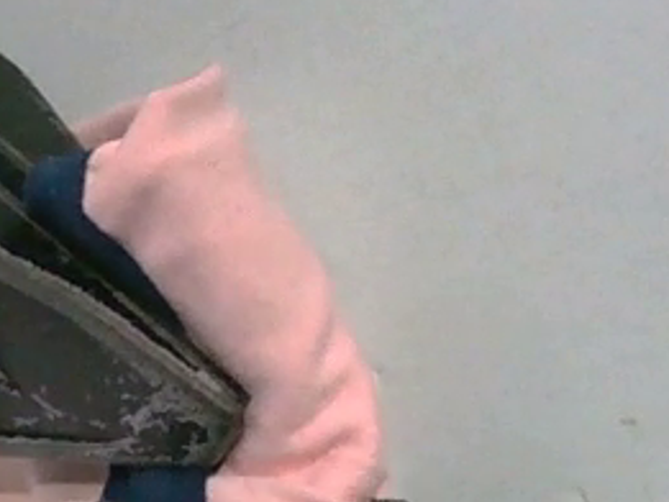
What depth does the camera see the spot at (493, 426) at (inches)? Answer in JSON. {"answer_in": 5.6}
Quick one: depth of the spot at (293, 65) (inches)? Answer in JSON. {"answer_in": 6.5}
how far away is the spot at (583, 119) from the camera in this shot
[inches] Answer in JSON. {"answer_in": 5.4}
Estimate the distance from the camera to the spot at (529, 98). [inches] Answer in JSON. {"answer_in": 5.6}
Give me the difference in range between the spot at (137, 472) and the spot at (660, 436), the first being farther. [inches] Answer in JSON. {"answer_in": 1.1}
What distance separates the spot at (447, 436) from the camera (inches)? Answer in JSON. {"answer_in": 5.8}
